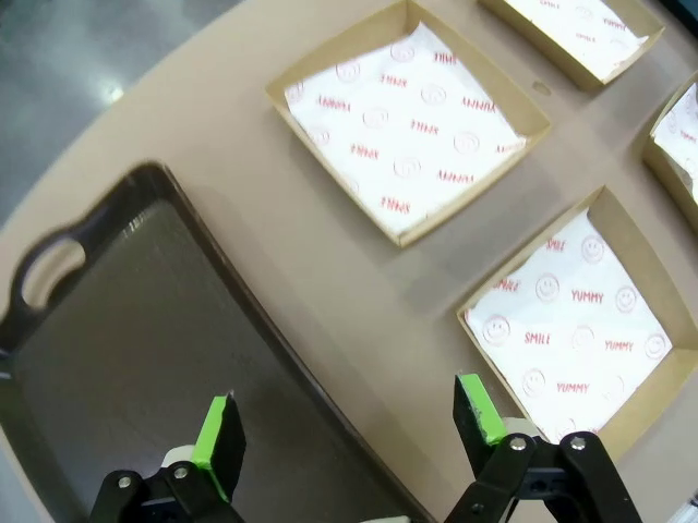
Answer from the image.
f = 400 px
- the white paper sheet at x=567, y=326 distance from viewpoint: 22.8 centimetres.
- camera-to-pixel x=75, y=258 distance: 26.7 centimetres.
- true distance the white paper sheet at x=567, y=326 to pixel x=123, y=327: 30.8 centimetres.
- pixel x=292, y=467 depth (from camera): 23.0 centimetres.
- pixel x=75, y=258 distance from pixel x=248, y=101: 18.7 centimetres.
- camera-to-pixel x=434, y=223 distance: 24.0 centimetres.
